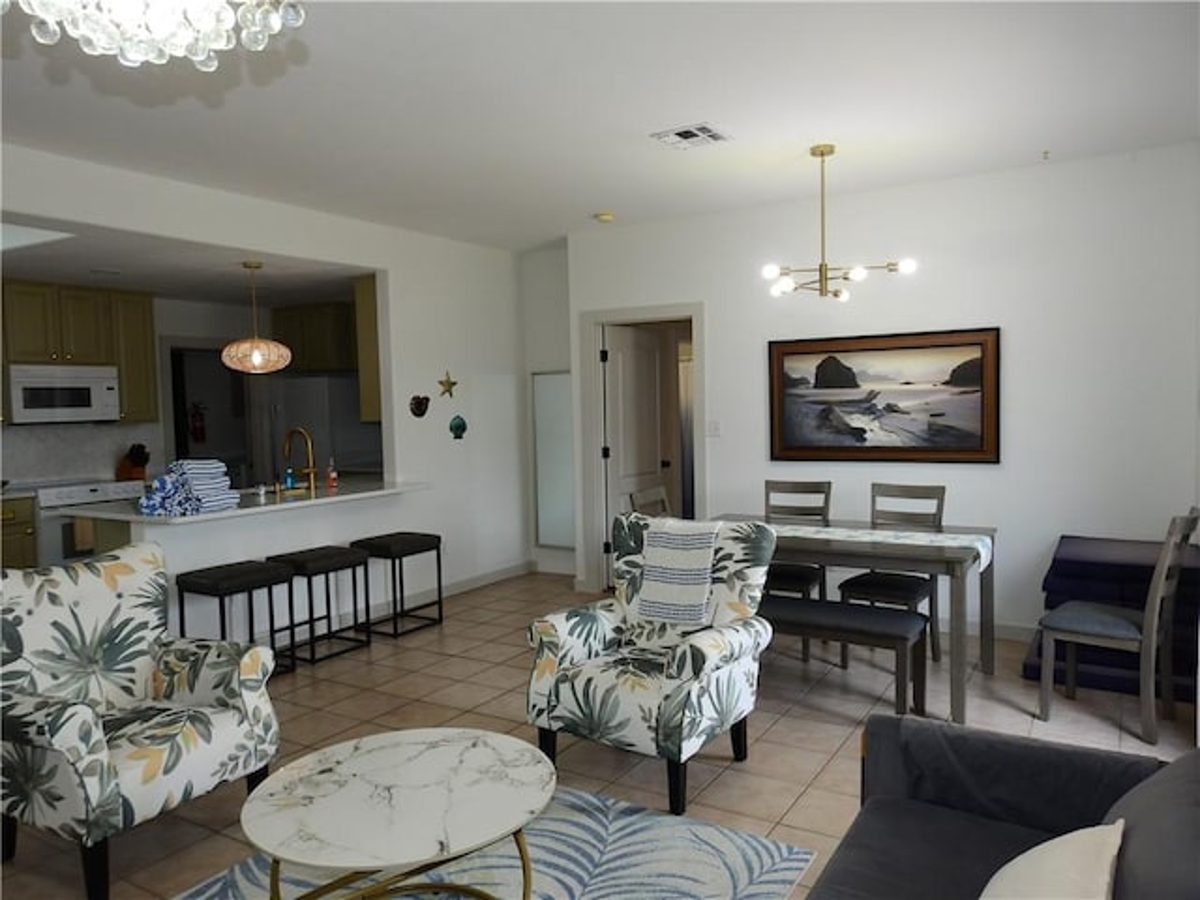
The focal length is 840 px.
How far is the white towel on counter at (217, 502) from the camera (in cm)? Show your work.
Edges: (200, 505), (240, 498)
Real size: about 22.1 cm
Size in pixels = sqrt((240 - 200)^2 + (505 - 498)^2) = 41 px
Distance = focal length * real size / size in pixels = 840 * 22.1 / 41 = 452.8 cm
